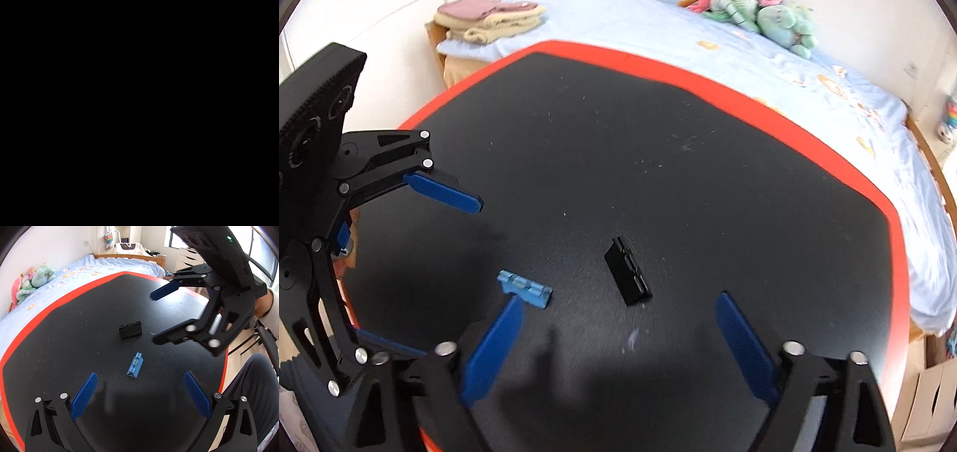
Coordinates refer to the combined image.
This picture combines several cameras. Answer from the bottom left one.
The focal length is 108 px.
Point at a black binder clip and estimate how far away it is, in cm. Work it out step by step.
Location: (130, 330)
Opposite edges: (119, 333), (141, 327)
Size in the image = sqrt((141 - 119)^2 + (333 - 327)^2) = 23 px
Real size ≈ 4.1 cm
Depth = focal length * real size / size in the image = 108 * 4.1 / 23 = 19.3 cm
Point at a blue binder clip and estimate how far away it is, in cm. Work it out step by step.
Location: (135, 365)
Opposite edges: (131, 376), (141, 353)
Size in the image = sqrt((141 - 131)^2 + (376 - 353)^2) = 25 px
Real size ≈ 3.6 cm
Depth = focal length * real size / size in the image = 108 * 3.6 / 25 = 15.6 cm
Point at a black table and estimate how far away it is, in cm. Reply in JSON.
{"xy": [52, 339], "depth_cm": 17.9}
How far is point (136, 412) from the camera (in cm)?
12.0
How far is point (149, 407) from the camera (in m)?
0.125
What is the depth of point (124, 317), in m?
0.226
